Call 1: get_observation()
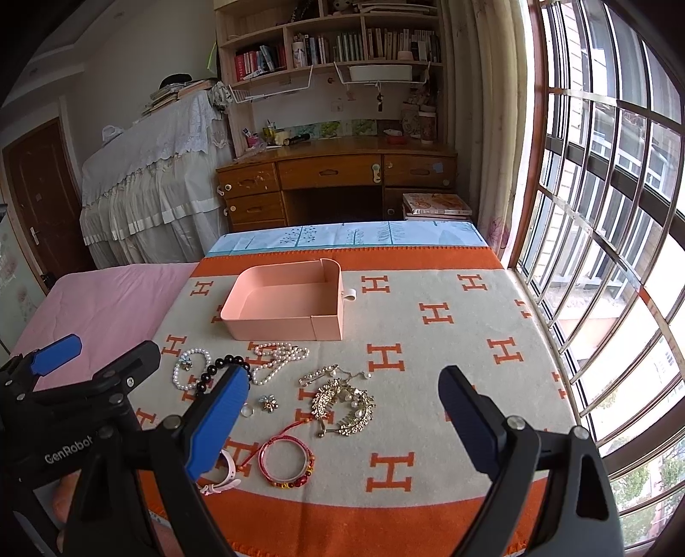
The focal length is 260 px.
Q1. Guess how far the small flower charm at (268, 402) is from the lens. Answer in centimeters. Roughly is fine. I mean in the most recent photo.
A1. 29 centimetres

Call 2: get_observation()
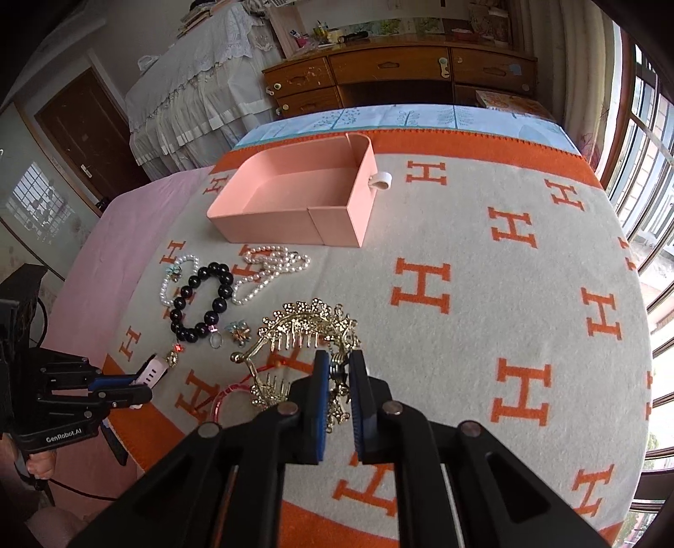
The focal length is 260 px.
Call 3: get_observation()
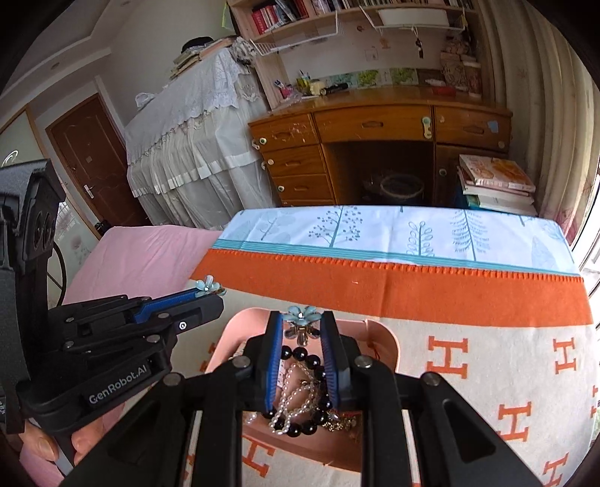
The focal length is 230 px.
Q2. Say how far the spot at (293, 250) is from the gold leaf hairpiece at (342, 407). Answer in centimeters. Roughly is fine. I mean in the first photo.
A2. 37 centimetres

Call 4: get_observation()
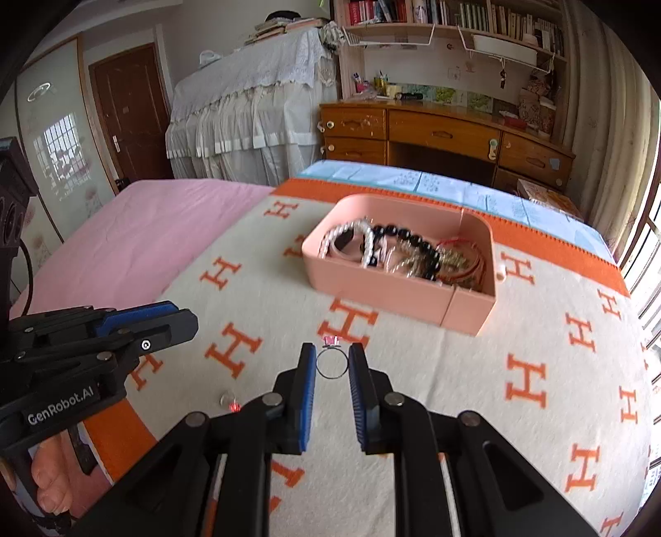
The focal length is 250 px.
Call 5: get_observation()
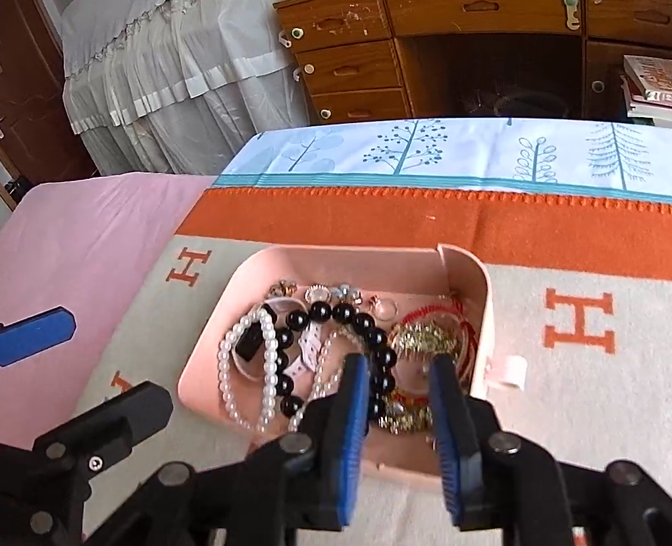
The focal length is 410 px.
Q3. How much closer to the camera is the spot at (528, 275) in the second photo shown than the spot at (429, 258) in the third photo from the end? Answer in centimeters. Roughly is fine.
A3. 9 centimetres

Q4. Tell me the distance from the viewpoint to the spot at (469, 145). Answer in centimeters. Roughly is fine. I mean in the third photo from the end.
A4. 63 centimetres

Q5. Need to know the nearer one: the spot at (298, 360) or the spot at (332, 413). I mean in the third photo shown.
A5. the spot at (332, 413)

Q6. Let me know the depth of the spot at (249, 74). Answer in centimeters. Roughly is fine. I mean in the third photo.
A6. 96 centimetres

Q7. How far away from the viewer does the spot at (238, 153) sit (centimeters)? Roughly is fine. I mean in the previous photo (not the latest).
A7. 130 centimetres

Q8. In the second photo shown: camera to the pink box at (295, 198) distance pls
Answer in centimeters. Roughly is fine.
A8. 29 centimetres

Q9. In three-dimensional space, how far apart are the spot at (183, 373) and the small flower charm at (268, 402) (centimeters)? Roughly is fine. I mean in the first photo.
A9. 16 centimetres

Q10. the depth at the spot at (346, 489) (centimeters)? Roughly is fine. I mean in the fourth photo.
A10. 13 centimetres

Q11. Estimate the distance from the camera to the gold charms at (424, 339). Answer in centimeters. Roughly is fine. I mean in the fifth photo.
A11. 24 centimetres

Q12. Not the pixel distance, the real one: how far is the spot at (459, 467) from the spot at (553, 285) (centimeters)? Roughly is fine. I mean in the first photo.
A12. 84 centimetres

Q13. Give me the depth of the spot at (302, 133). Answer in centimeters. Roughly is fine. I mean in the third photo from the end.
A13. 92 centimetres

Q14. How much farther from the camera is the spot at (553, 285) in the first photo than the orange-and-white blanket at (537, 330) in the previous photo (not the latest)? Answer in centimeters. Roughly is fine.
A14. 53 centimetres

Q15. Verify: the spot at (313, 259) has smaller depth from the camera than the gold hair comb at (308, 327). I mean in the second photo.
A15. no

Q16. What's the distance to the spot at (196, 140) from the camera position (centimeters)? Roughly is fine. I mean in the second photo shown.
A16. 120 centimetres

